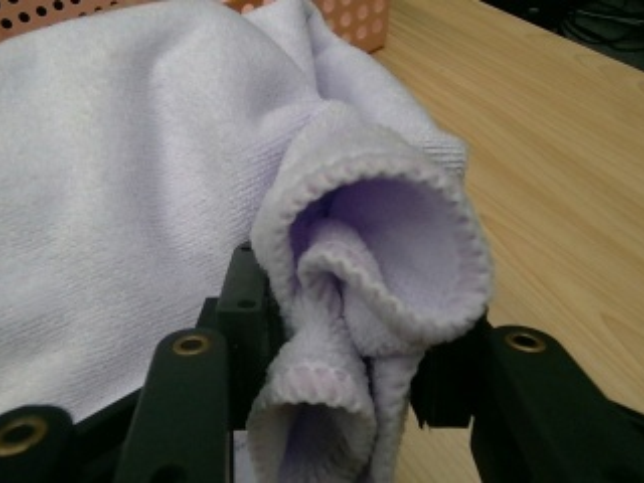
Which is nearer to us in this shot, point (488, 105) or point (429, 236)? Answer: point (429, 236)
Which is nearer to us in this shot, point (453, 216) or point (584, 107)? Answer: point (453, 216)
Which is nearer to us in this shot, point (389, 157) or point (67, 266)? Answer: point (389, 157)
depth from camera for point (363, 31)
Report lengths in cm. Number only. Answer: 33.2
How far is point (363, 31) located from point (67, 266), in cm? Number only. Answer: 29.6
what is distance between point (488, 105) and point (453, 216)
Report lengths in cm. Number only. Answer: 27.6
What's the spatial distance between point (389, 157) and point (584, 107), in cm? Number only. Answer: 30.0
